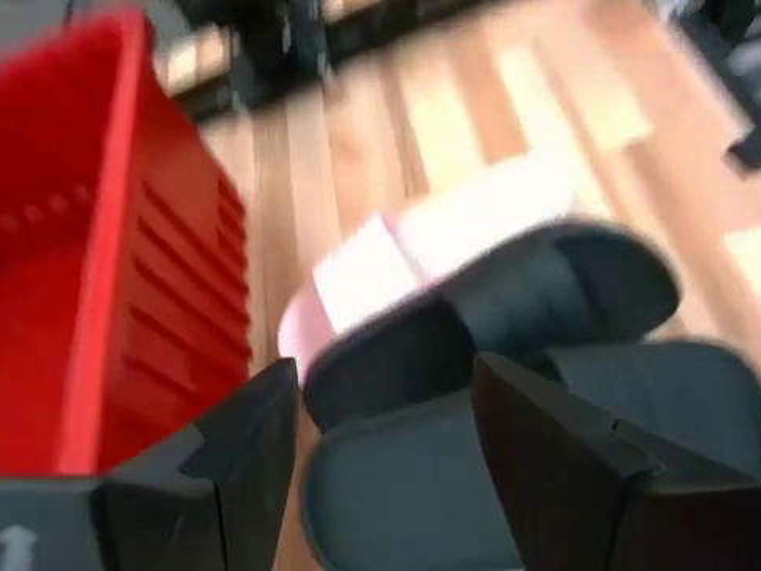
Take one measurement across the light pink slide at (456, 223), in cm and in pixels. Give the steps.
Real span ≈ 26.5 cm
Edge pixels: (277, 337), (553, 162)
Span in the image = √((553 − 277)² + (337 − 162)²) = 327 px
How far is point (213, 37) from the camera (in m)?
0.699
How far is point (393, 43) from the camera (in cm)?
56.3
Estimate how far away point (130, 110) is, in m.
0.317
